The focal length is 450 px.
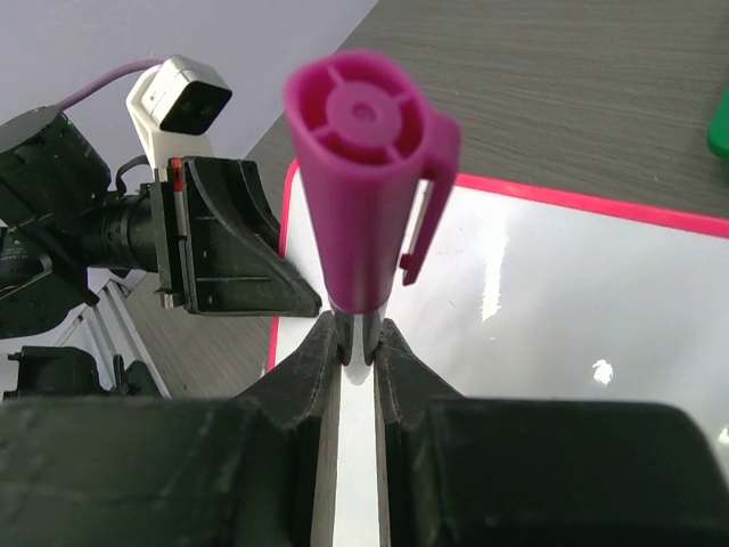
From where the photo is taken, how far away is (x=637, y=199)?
345 millimetres

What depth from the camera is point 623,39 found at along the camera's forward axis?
42.8 centimetres

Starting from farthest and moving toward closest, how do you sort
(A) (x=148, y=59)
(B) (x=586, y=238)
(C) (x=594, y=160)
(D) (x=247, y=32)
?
1. (D) (x=247, y=32)
2. (A) (x=148, y=59)
3. (C) (x=594, y=160)
4. (B) (x=586, y=238)

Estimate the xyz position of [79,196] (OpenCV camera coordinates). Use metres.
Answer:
(-0.196, -0.052, 0.301)

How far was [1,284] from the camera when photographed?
309 mm

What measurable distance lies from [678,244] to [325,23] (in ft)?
2.338

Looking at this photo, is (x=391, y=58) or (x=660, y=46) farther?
(x=391, y=58)

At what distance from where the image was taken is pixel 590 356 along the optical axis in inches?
6.87

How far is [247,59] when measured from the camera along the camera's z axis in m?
0.670

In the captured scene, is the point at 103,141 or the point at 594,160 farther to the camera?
the point at 103,141

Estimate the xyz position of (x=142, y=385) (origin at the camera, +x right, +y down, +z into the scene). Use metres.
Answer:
(-0.263, 0.133, 0.522)

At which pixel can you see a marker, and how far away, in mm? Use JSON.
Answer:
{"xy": [365, 160], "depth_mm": 45}

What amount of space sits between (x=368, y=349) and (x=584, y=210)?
4.26 inches

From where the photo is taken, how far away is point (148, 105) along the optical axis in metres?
0.273

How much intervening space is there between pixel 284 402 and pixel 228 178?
9.63 inches

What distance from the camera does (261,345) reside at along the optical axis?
472 millimetres

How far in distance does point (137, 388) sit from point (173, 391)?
0.177 ft

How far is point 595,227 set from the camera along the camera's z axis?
0.549ft
